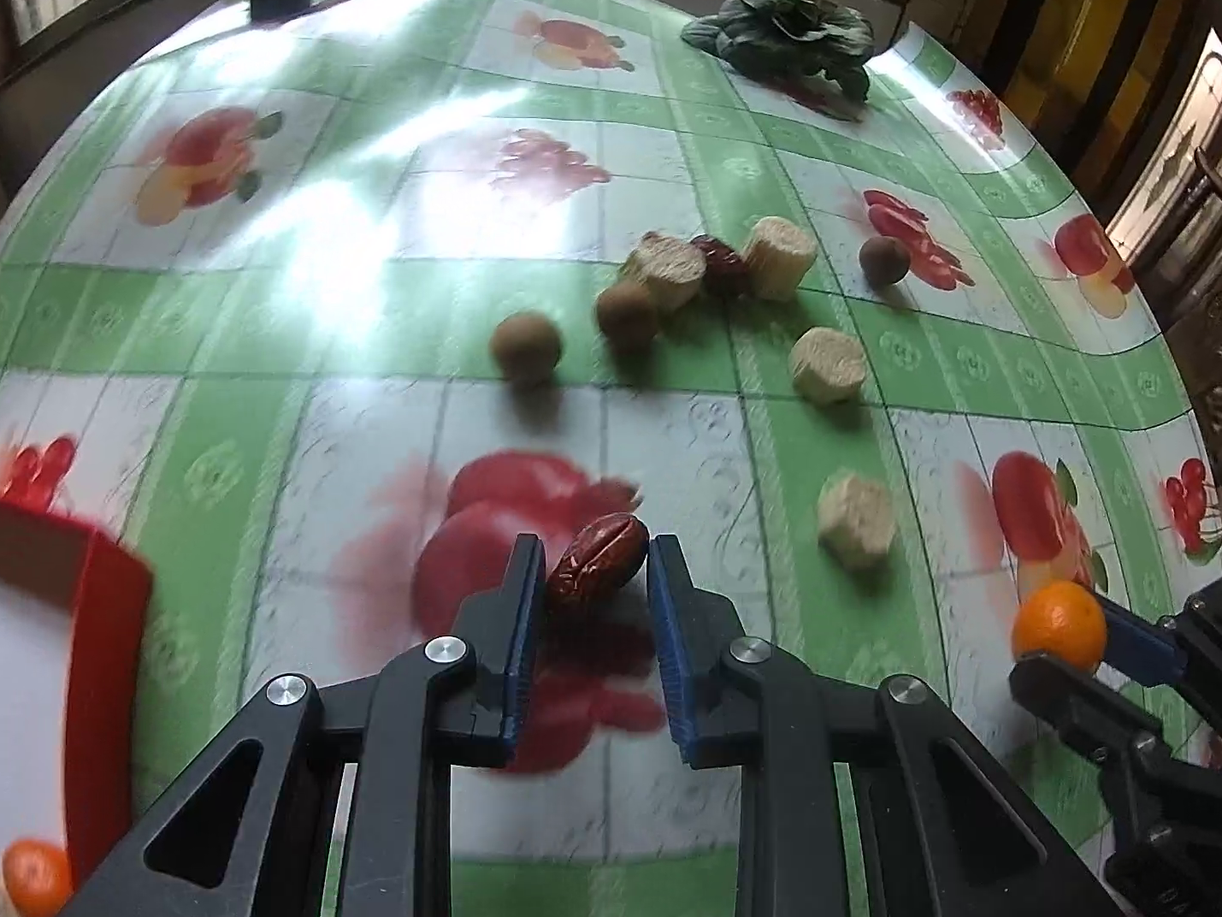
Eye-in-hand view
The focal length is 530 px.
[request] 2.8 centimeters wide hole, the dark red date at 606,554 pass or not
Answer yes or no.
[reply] yes
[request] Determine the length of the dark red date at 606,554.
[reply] 2.8 centimeters or so.
